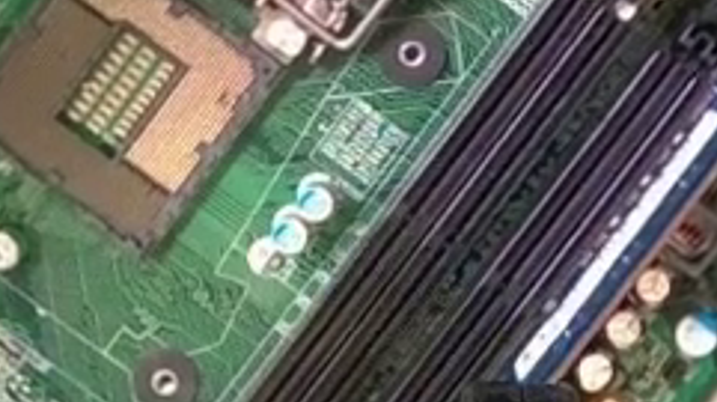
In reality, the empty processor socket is 0.04 m wide.
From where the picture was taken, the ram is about 0.19 m away.
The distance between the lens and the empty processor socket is 0.21 m.
